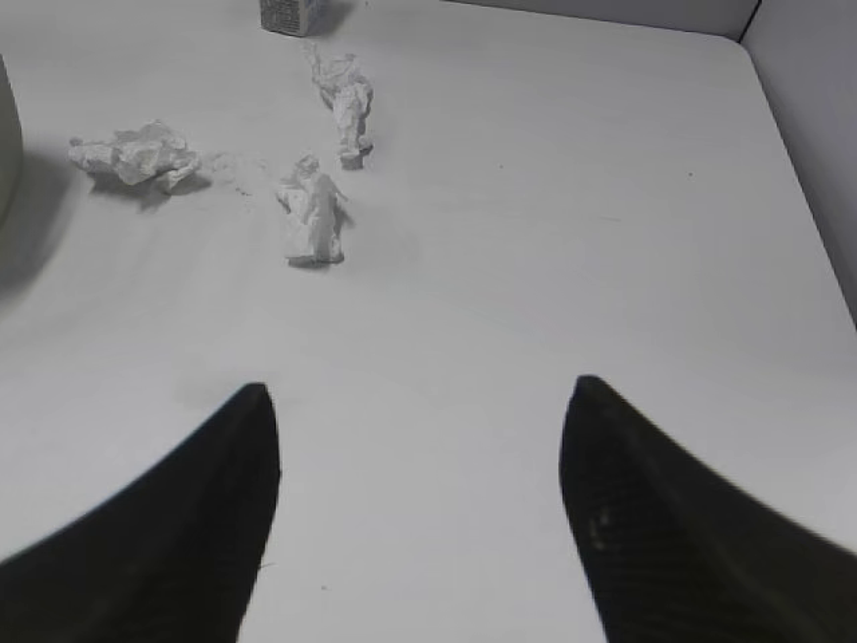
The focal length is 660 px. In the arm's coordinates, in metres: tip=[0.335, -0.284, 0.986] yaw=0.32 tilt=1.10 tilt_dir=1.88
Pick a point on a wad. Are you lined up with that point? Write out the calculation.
Wad: at (138, 153)
Going straight down, the gripper lands: below the picture
Offset right in the picture ~ -0.174 m
Offset up in the picture ~ 0.284 m
Picture right, in the arm's axes = (cos(yaw), sin(yaw)) = (cos(0.32), sin(0.32)) = (0.949, 0.315)
Picture up, in the arm's axes = (-sin(yaw), cos(yaw)) = (-0.315, 0.949)
Move = offset right * picture right + offset up * picture up = -0.174 * (0.949, 0.315) + 0.284 * (-0.315, 0.949) = (-0.255, 0.215) m
Target = tip + move = (0.335, -0.284) + (-0.255, 0.215) = (0.080, -0.069) m
Length of the move = sqrt((-0.255)**2 + 0.215**2) = 0.334 m
Lined up (within 0.02 m)? 0.334 >= 0.02, so no
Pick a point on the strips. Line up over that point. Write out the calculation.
Strips: at (315, 216)
Going straight down, the gripper lands: below the picture
Offset right in the picture ~ -0.059 m
Offset up in the picture ~ 0.235 m
Picture right, in the arm's axes = (cos(yaw), sin(yaw)) = (cos(0.32), sin(0.32)) = (0.949, 0.315)
Picture up, in the arm's axes = (-sin(yaw), cos(yaw)) = (-0.315, 0.949)
Move = offset right * picture right + offset up * picture up = -0.059 * (0.949, 0.315) + 0.235 * (-0.315, 0.949) = (-0.130, 0.204) m
Target = tip + move = (0.335, -0.284) + (-0.130, 0.204) = (0.205, -0.080) m
Length of the move = sqrt((-0.130)**2 + 0.204**2) = 0.242 m
Lined up before moving (within 0.02 m)? 0.242 >= 0.02, so no
